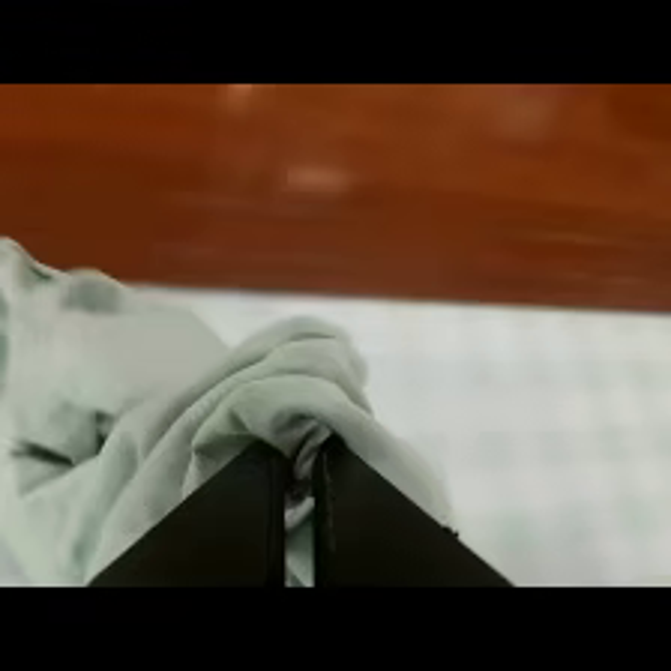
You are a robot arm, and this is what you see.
point (666, 483)/point (513, 570) closer to camera: Point (513, 570)
depth to point (663, 528): 72.7 cm
Distance (point (663, 528), point (666, 483)): 4.9 cm
